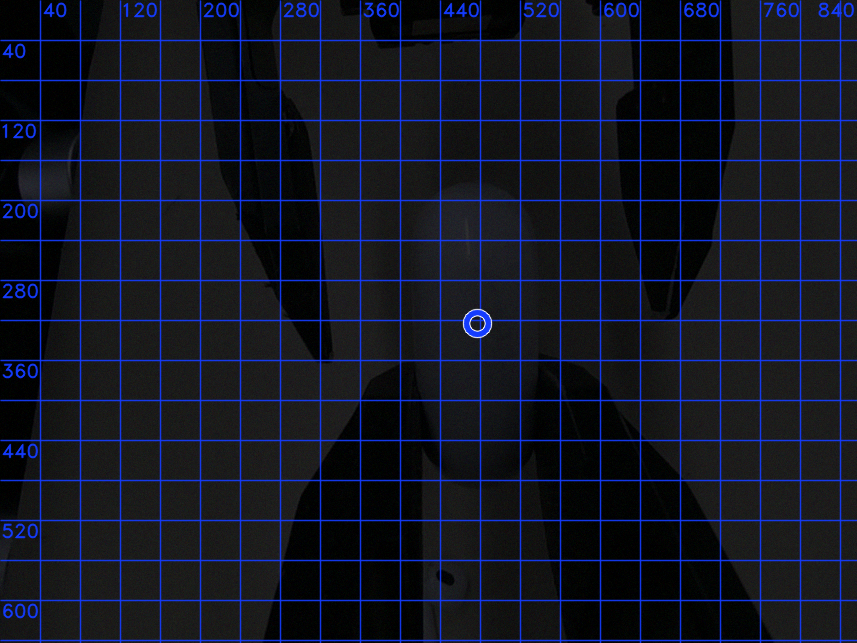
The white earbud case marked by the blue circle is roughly two centimetres across.
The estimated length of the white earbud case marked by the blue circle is five centimetres.
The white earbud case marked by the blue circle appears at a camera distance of eight centimetres.
